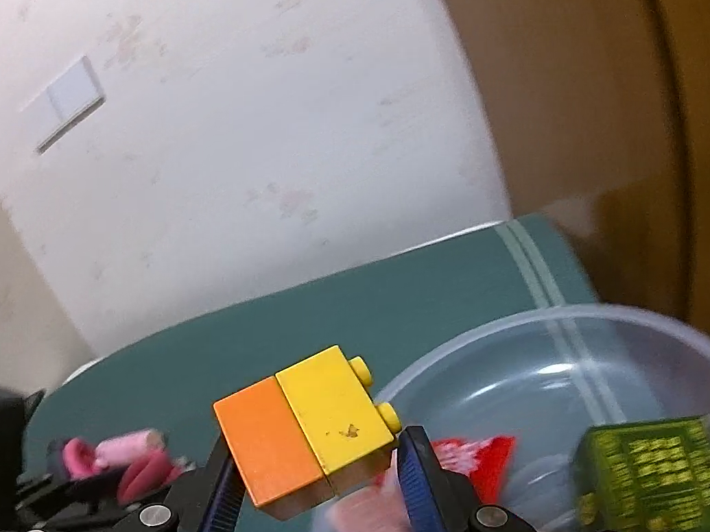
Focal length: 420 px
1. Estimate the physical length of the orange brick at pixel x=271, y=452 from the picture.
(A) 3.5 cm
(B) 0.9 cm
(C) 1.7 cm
A
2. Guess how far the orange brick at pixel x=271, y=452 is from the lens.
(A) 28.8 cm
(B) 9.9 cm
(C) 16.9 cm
B
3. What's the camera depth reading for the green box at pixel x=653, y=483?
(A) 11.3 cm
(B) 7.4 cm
A
